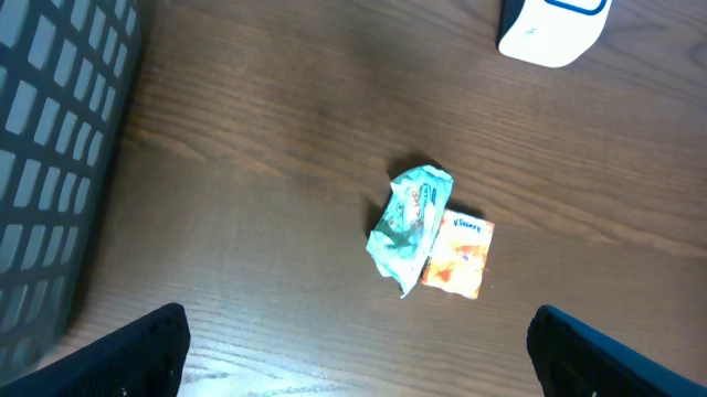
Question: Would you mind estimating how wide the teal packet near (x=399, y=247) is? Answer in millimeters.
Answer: around 48 mm

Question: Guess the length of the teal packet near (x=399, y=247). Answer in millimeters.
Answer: around 109 mm

